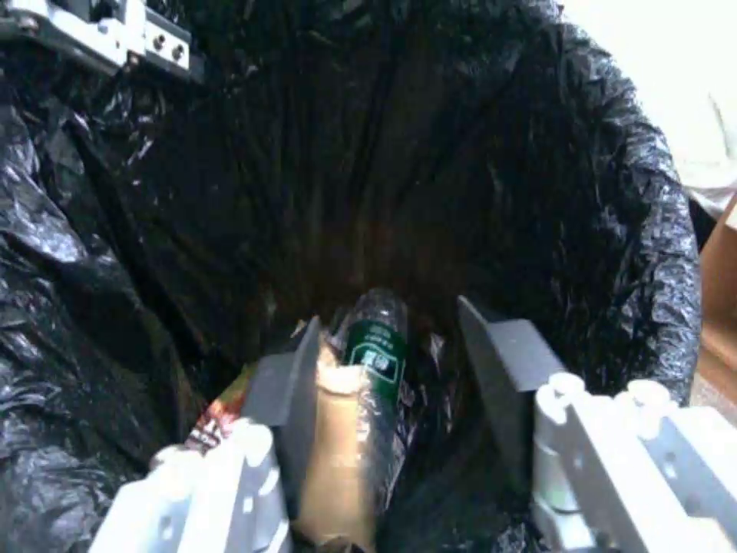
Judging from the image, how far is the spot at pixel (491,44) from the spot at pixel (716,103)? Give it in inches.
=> about 31.0 in
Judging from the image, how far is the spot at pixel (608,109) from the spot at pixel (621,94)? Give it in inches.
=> about 0.3 in
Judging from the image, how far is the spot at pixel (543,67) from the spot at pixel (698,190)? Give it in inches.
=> about 36.1 in
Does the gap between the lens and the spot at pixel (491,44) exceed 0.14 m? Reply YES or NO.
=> YES
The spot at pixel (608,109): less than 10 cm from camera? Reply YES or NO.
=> NO
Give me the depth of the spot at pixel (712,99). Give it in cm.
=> about 72.2 cm
